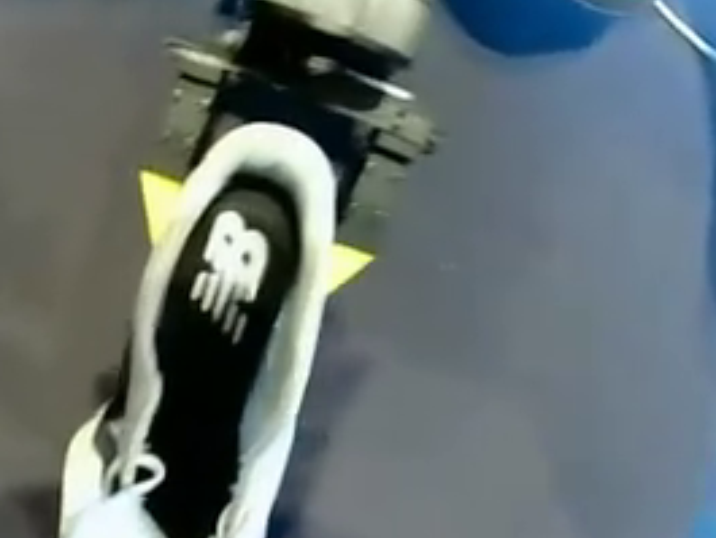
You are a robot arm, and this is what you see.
**Give the depth of pixel (320,466) relative to the camera. I need it in centimetres. Number only.**
31.2

**Give the depth of pixel (247,63) relative to the camera. I need it in centimetres. Number only.**
25.1

**Give the depth of pixel (349,412) relative to the camera. I need it in centimetres. Number only.**
32.0

**Give the depth of pixel (4,360) relative to the camera. I need it in centimetres. Number only.**
27.0

**Give the depth of pixel (563,71) relative to the camera. I need it in centimetres. Number only.**
40.0

**Give the depth of pixel (522,277) relative to the camera. I need it in centimetres. Number only.**
36.3

**Determine whether pixel (517,420) is positioned at a distance of less than 17 centimetres from the camera. True or false?**
false

